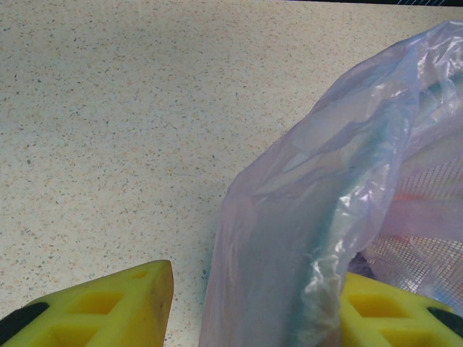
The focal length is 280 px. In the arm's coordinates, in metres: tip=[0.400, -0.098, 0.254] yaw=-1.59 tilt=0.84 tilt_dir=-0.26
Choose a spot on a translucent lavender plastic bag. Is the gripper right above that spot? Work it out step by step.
Translucent lavender plastic bag: pixel (331, 218)
Going straight down, the gripper lands at: (181, 272)
Error right in the picture ≈ 0.013 m
Error up in the picture ≈ 0.013 m
Picture right, in the arm's axes = (cos(yaw), sin(yaw)) = (cos(-1.59), sin(-1.59)) = (-0.019, -1.000)
Picture up, in the arm's axes = (-sin(yaw), cos(yaw)) = (1.000, -0.019)
Move = error right × picture right + error up × picture up = 0.013 × (-0.019, -1.000) + 0.013 × (1.000, -0.019) = (0.013, -0.013) m
Target = tip + move = (0.400, -0.098) + (0.013, -0.013) = (0.413, -0.111) m
Length of the move = √(0.013² + (-0.013)²) = 0.018 m
Lined up (within 0.02 m)? 0.018 < 0.02, so yes
